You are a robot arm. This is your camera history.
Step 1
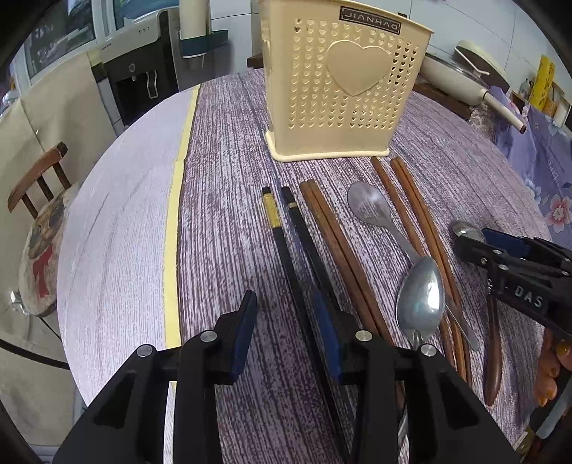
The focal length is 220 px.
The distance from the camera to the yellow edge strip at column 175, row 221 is 156 mm.
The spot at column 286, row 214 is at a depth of 163 mm.
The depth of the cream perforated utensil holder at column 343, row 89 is 141 mm.
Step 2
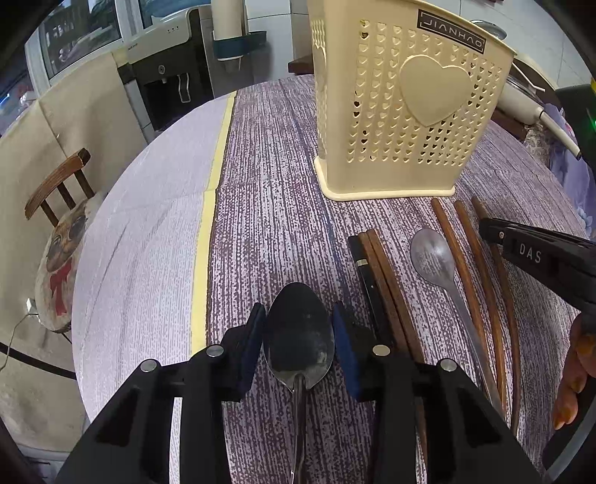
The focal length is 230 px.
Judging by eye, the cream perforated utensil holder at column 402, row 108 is 107 mm from the camera.
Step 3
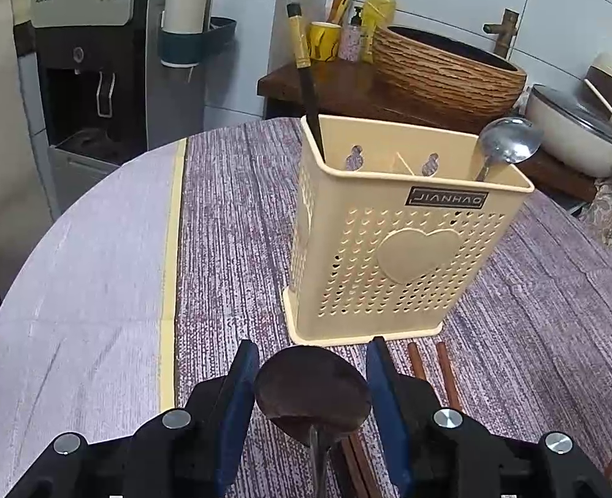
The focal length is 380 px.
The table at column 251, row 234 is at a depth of 362 mm.
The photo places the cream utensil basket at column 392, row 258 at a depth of 223 mm.
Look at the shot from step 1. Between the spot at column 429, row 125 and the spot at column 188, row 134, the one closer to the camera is the spot at column 188, row 134.
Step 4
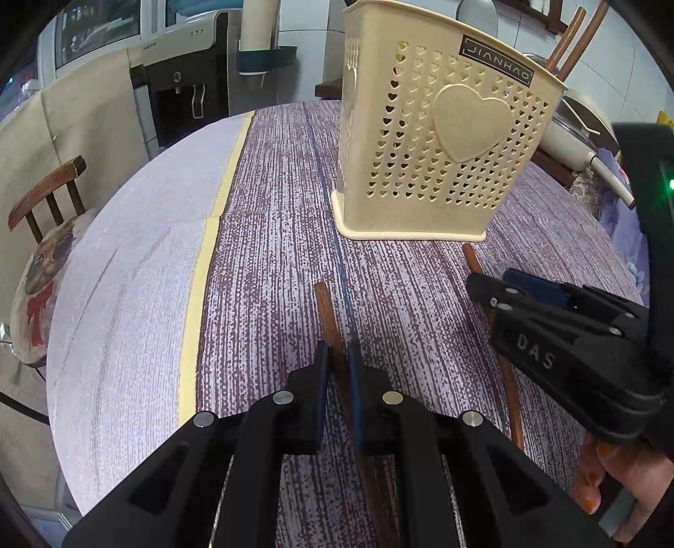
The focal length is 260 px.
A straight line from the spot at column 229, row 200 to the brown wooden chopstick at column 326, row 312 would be 131 mm long.
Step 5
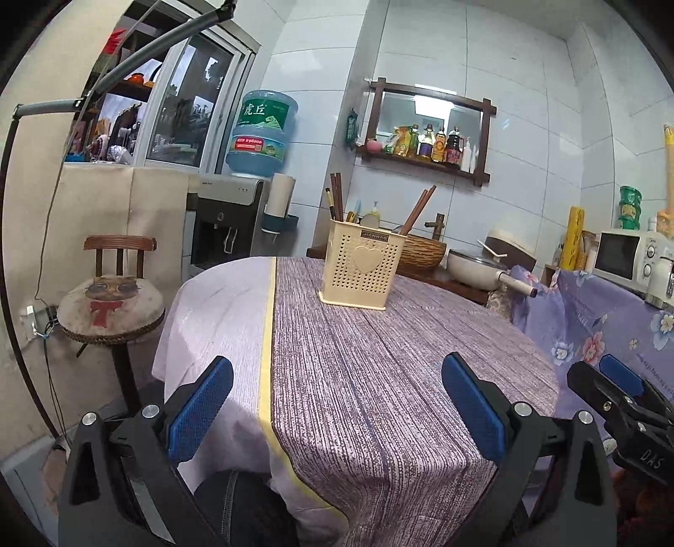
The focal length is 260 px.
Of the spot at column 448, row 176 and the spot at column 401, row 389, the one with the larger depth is the spot at column 448, row 176.
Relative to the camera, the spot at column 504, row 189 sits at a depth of 1183 mm.
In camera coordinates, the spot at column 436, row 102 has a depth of 1176 mm.
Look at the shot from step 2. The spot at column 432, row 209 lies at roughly 167 mm from the camera.
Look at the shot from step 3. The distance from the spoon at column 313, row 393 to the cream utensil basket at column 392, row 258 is 133 mm.
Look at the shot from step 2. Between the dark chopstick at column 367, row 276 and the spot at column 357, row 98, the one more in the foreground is the spot at column 357, row 98.
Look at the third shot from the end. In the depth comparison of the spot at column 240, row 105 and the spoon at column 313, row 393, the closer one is the spoon at column 313, row 393.
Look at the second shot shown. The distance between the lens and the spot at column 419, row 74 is 85 mm.
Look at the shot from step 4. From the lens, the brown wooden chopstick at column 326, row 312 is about 143 mm away.
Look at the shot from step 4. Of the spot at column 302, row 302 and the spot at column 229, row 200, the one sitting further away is the spot at column 229, row 200.
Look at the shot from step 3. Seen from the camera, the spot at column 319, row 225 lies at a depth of 200 mm.
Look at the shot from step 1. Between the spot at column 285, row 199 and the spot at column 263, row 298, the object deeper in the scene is the spot at column 285, row 199.
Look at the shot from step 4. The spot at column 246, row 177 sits 218 mm from the camera.
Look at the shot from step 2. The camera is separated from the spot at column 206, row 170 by 204 mm.
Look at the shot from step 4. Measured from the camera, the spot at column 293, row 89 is 641 mm away.
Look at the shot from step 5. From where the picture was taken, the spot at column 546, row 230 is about 1138 mm away.
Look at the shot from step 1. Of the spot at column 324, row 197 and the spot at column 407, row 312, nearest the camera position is the spot at column 407, row 312.
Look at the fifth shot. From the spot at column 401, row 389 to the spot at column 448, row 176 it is 1348 mm.
